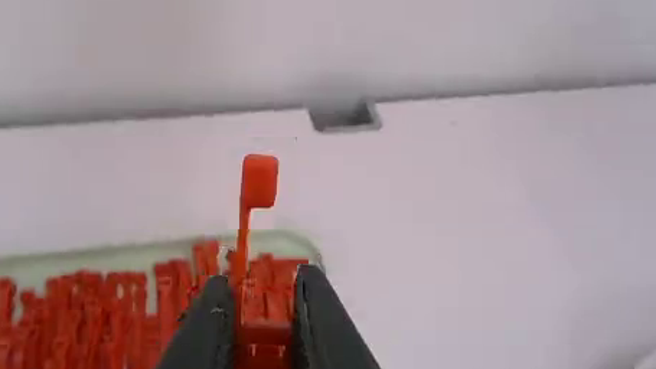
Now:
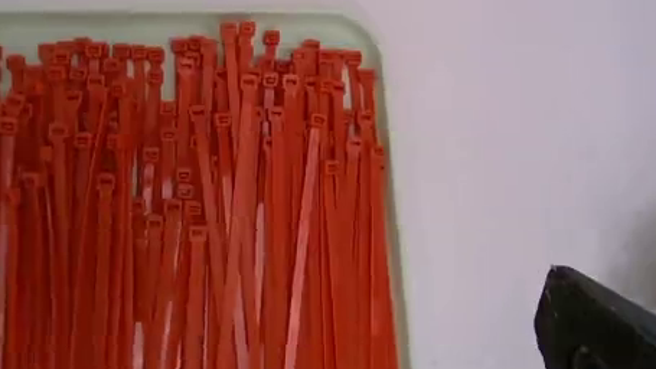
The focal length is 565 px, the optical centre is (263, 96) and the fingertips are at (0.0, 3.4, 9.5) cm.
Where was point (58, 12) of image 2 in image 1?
[62, 251]
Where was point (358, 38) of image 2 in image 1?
[303, 248]
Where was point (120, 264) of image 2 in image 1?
out of view
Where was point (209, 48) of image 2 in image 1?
[184, 267]
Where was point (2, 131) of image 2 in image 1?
[13, 351]
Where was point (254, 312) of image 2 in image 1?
out of view
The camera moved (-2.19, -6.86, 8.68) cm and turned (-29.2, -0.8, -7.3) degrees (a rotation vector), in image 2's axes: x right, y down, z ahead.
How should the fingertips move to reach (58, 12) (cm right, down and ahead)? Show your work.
In image 1: (62, 251)
Lens distortion: small
With the camera's turn undone = (62, 251) rotated by (29.2, 0.8, 7.3) degrees = (71, -69)
Parallax in y = -69 − 12 = -81 px
Pixels from centre = -69 − 96 = -165 px
Depth = (focal length × move down − pixels from centre × move ahead) ÷ parallax = (565 × (-6.86) − (-165) × 8.68) ÷ (-81) = (-3875.9 − (-1432.2)) ÷ (-81) = -2443.7 ÷ (-81) = 30.2 cm
Right of the camera = (x − centre x) × depth ÷ focal length = (58 − 263) × 30.2 ÷ 565 = -11.0 cm
Down from the camera = (y − centre y) × depth ÷ focal length = (12 − 96) × 30.2 ÷ 565 = -4.5 cm
From the fingertips = (right, down, depth) − fingertips = (-11.0, -4.5, 30.2) − (0.0, 3.4, 9.5) = (-11.0, -7.9, 20.7) cm
Is that point where the fingertips would close? no
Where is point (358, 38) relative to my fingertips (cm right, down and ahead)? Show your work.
In image 1: (303, 248)
Lens distortion: small
With the camera's turn undone = (303, 248) rotated by (29.2, 0.8, 7.3) degrees = (310, -41)
Parallax in y = -41 − 38 = -79 px
Pixels from centre = -41 − 96 = -137 px
Depth = (focal length × move down − pixels from centre × move ahead) ÷ parallax = (565 × (-6.86) − (-137) × 8.68) ÷ (-79) = (-3875.9 − (-1189.16)) ÷ (-79) = -2686.74 ÷ (-79) = 34.0 cm
Right of the camera = (x − centre x) × depth ÷ focal length = (358 − 263) × 34.0 ÷ 565 = 5.7 cm
Down from the camera = (y − centre y) × depth ÷ focal length = (38 − 96) × 34.0 ÷ 565 = -3.5 cm
From the fingertips = (right, down, depth) − fingertips = (5.7, -3.5, 34.0) − (0.0, 3.4, 9.5) = (5.7, -6.9, 24.5) cm
Is that point where the fingertips would close? no
